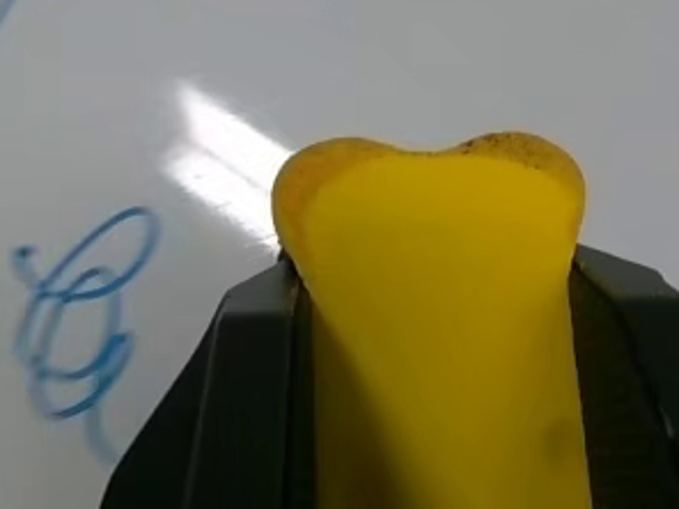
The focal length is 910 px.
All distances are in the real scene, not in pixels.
distance from pixel (301,189) to pixel (72,239)?
About 10.7 cm apart.
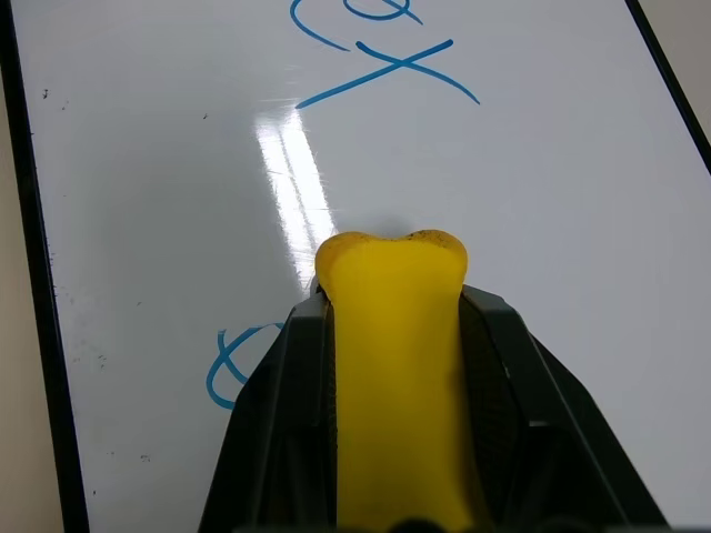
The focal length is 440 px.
distance from pixel (306,64) to pixel (509,244)?
About 7.9 cm apart.
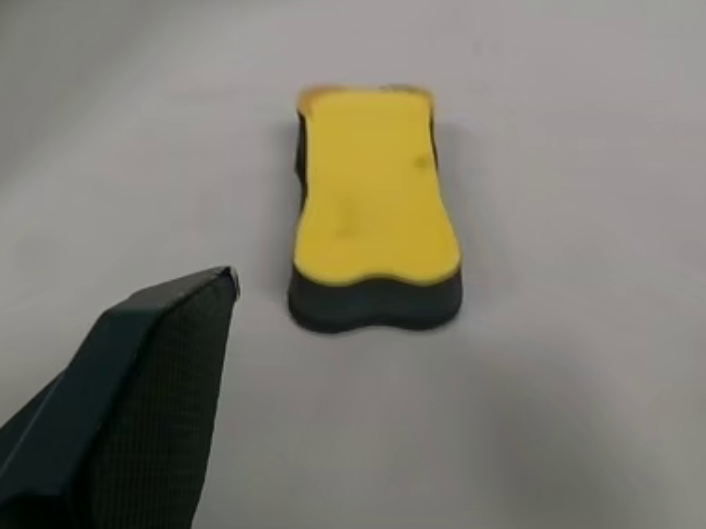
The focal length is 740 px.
distance from pixel (528,507) to pixel (526,120)?
About 11.8 cm apart.
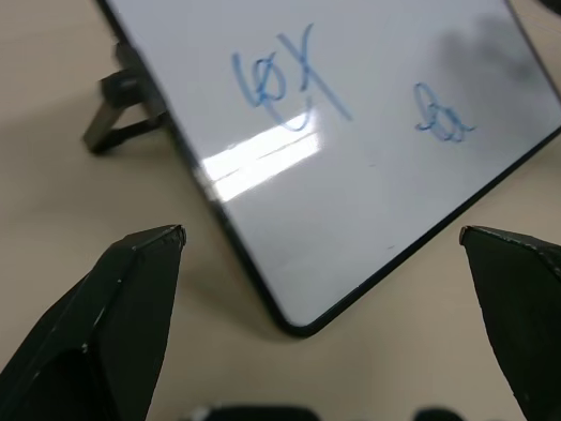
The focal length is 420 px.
distance from pixel (253,117) to pixel (414,95)?
About 10.4 cm apart.
